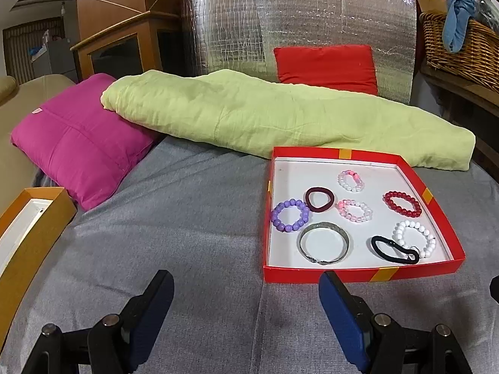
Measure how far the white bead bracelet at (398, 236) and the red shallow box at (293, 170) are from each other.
Approximately 8.4 inches.
